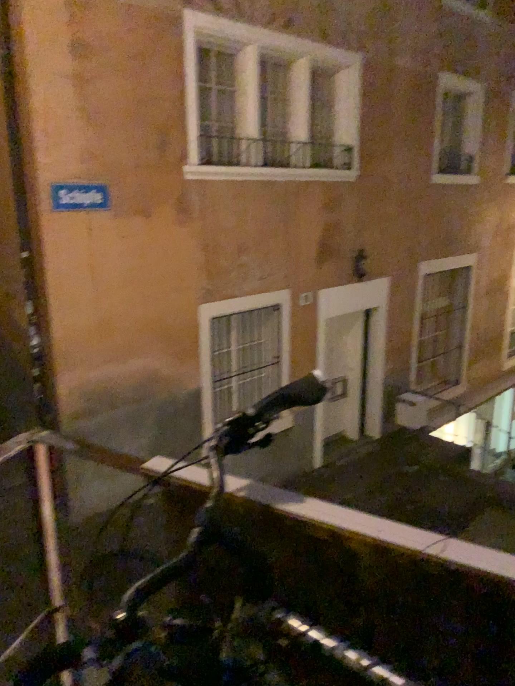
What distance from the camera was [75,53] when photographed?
439 centimetres

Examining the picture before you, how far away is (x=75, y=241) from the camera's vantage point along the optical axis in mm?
4672

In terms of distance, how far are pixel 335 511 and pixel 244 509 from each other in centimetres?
16

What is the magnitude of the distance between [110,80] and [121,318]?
6.47 ft

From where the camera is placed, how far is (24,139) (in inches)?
171

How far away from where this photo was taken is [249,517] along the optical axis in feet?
3.17

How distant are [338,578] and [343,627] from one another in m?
0.10

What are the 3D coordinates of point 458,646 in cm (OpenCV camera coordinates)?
(30, 46, 84)

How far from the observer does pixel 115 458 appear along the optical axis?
1076 mm

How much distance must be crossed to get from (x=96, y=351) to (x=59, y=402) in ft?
1.76

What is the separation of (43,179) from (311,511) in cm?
422

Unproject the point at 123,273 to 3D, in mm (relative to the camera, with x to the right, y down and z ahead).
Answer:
(-1167, -546, 4973)

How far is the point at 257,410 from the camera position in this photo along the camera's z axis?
0.89m

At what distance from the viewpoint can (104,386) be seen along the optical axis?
4.99 metres

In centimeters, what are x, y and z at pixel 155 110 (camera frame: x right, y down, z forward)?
(-88, -198, 496)

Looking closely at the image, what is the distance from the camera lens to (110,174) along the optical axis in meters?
4.76

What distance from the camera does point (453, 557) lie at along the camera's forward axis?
79 cm
